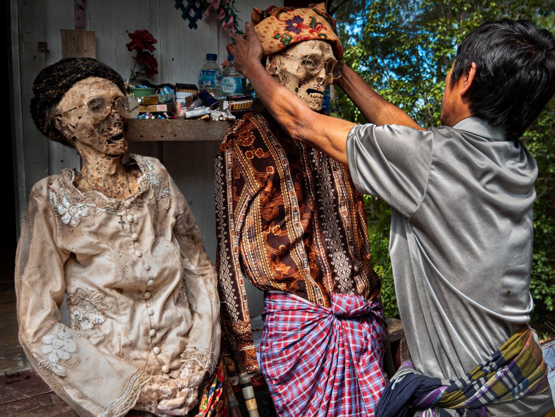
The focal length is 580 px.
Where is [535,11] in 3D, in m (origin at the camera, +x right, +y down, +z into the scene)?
(3.15, -2.41, 7.34)

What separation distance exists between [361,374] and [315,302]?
322 millimetres

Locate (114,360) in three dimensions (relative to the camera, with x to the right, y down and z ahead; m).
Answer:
(-0.52, 0.48, 1.85)

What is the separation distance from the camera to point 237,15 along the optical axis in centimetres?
320

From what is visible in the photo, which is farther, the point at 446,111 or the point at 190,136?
the point at 190,136

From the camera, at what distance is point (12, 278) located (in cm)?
483

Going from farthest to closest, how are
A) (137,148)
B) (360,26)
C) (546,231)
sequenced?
1. (360,26)
2. (546,231)
3. (137,148)

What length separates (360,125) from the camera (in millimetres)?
1874

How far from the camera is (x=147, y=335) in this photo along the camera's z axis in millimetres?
1969

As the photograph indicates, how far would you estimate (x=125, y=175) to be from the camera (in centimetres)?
210

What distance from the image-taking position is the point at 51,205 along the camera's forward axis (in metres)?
1.88

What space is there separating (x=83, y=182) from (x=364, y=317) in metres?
1.22

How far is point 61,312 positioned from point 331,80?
158cm

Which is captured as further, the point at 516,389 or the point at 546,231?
the point at 546,231

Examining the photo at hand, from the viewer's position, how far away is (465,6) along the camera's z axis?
7.41m

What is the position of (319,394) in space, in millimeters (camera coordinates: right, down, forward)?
(158, 698, 2205)

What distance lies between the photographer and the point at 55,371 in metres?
1.73

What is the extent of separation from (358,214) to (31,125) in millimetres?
1486

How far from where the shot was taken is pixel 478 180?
173 centimetres

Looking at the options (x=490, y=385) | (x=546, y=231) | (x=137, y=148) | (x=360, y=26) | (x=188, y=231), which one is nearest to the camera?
(x=490, y=385)

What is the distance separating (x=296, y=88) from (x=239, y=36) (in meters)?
0.37

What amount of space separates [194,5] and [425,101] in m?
4.79

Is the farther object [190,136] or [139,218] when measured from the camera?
[190,136]
